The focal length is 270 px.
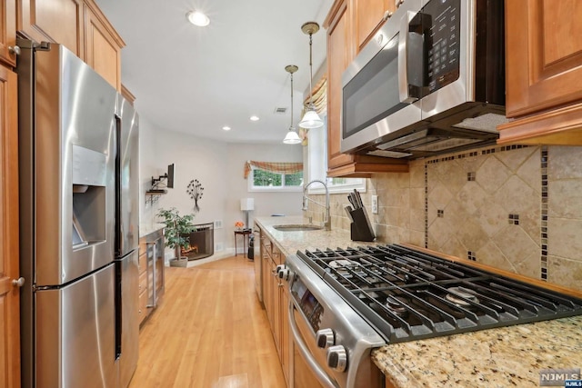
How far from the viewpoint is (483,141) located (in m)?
0.97

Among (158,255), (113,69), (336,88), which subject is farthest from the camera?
(158,255)

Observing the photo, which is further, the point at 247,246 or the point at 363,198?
the point at 247,246

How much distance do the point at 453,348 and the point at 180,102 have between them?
406 centimetres

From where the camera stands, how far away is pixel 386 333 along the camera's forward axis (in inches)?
21.4

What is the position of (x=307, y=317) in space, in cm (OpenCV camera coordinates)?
(5, 40, 87)

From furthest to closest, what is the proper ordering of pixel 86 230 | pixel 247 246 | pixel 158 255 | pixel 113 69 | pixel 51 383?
pixel 247 246
pixel 158 255
pixel 113 69
pixel 86 230
pixel 51 383

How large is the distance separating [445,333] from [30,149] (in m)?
1.48

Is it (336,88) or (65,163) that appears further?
(336,88)

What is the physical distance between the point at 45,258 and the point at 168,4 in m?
1.80

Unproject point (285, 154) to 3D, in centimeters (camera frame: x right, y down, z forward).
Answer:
(-13, -100, 681)

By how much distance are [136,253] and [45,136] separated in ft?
3.16

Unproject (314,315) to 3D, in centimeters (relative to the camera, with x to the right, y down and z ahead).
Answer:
(7, 38, 82)

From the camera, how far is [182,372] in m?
1.86

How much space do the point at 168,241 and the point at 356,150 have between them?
436 cm

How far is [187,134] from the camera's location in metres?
5.53

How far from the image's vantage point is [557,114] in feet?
1.66

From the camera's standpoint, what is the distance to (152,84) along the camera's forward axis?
10.4ft

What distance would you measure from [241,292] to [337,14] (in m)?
3.15

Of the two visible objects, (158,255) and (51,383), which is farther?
(158,255)

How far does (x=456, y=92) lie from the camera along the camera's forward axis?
645 mm

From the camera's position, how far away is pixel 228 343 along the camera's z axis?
7.34 feet

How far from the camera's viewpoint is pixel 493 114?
27.4 inches
